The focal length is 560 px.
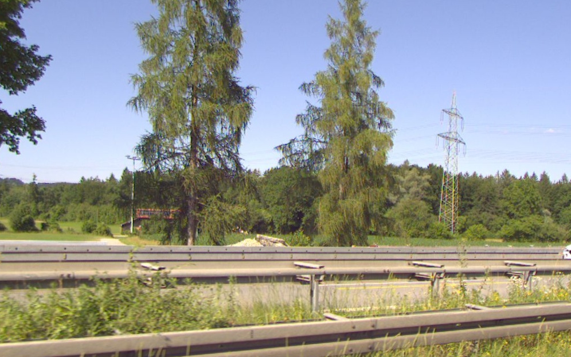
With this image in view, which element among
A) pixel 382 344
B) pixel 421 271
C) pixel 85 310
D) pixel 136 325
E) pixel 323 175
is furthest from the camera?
pixel 323 175

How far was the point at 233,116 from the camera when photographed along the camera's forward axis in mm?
21413

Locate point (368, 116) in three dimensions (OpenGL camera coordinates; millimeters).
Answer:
(4020, 2889, -28459)

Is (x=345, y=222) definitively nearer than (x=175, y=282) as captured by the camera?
No

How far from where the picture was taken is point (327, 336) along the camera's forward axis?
4809 millimetres

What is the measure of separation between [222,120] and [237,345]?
17999mm

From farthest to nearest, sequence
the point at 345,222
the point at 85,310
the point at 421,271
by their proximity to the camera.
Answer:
the point at 345,222
the point at 421,271
the point at 85,310

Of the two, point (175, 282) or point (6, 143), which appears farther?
point (6, 143)

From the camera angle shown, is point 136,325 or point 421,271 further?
point 421,271

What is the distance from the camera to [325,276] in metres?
7.21

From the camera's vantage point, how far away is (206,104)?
21.1 m

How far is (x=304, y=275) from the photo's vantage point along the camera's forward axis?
664 cm

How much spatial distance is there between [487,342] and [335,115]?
66.4 feet

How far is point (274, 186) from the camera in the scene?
3080 centimetres

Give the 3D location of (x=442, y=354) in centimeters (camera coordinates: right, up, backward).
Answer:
(157, -170, -565)

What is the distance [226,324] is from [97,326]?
42.7 inches

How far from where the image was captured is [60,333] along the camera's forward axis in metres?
3.92

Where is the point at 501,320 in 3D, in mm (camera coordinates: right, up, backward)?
(2308, -1467, -6116)

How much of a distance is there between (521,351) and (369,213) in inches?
887

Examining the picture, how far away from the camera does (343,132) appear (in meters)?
27.0

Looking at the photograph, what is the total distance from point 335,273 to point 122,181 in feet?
57.3

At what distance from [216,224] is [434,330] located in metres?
17.0

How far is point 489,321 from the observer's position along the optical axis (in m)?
5.91
